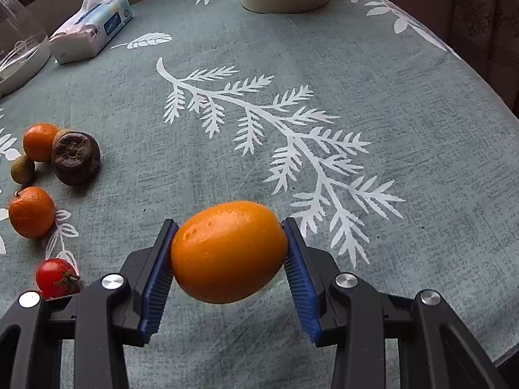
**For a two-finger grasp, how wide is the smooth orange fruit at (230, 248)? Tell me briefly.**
Approximately 4.0 cm.

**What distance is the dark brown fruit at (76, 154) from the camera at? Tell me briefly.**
Close to 20.5 cm.

